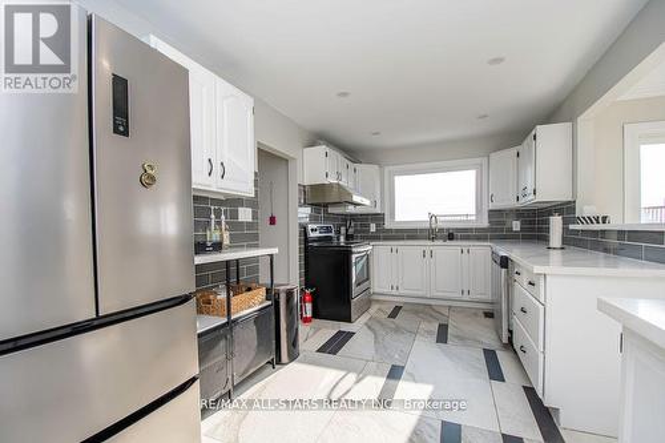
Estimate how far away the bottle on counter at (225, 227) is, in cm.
222.9
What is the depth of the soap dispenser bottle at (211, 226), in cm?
219.5
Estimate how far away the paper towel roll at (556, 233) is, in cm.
259.8
